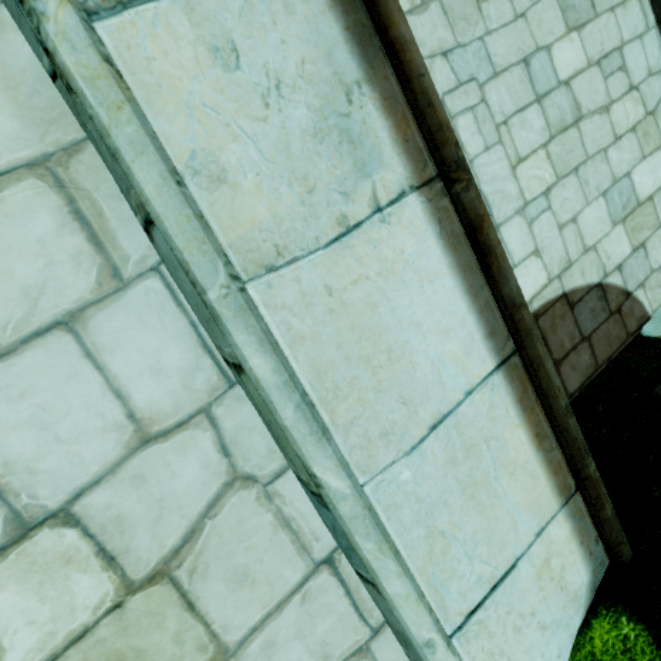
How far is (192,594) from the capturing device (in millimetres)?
1220

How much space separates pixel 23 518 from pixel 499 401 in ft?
3.92

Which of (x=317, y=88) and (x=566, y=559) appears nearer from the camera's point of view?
(x=317, y=88)

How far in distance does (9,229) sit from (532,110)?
391cm

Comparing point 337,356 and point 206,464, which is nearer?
point 337,356

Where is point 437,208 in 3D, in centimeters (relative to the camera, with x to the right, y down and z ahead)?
(25, -30, 111)

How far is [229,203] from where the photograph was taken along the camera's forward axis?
86cm

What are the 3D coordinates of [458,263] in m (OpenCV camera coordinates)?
(0.31, -0.17, 1.15)

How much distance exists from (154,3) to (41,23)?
0.20 metres

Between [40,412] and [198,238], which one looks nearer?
[198,238]

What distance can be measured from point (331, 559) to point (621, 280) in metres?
4.08

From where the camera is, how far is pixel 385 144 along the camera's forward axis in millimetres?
1027

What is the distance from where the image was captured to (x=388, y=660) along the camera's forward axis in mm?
1570

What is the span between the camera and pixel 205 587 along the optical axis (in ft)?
4.04

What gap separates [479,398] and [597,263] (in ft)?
11.9

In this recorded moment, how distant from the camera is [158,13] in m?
0.77

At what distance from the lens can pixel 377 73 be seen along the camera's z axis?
100cm

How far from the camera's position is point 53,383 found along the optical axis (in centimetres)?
102

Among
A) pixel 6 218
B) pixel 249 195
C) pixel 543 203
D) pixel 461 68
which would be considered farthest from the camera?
pixel 543 203

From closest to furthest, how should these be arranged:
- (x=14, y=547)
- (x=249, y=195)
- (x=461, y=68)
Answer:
(x=249, y=195)
(x=14, y=547)
(x=461, y=68)

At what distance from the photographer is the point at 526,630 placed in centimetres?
136

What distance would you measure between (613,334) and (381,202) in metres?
4.10

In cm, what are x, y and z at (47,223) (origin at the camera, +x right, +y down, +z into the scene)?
(-66, -25, 98)
